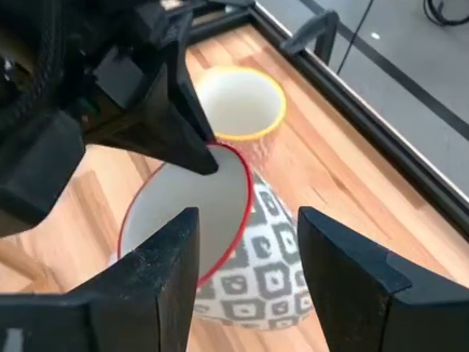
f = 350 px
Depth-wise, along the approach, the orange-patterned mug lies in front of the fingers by 10.4 inches.
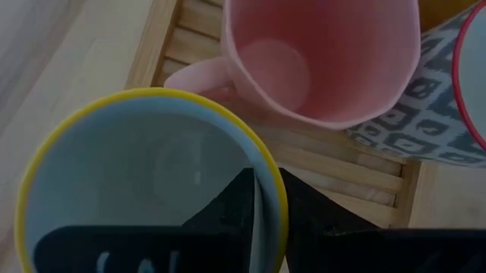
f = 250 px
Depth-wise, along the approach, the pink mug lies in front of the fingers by 3.7 inches.
